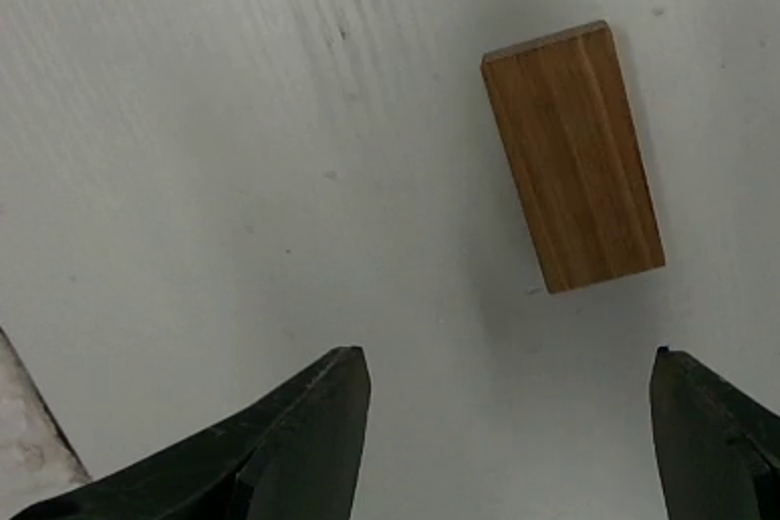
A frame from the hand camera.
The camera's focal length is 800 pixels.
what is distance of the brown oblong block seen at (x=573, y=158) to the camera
18.2 centimetres
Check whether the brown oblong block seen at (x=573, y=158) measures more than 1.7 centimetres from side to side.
yep
